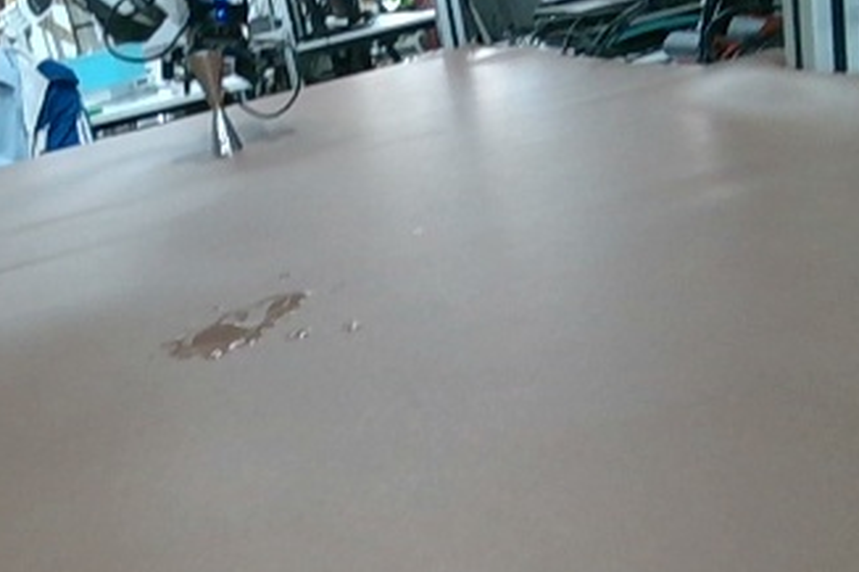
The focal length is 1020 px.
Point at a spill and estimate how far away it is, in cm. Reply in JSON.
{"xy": [238, 330], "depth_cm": 50.6}
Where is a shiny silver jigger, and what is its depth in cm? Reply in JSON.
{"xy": [201, 61], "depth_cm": 109.7}
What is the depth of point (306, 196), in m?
0.809
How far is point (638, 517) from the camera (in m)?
0.265
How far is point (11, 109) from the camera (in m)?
2.406
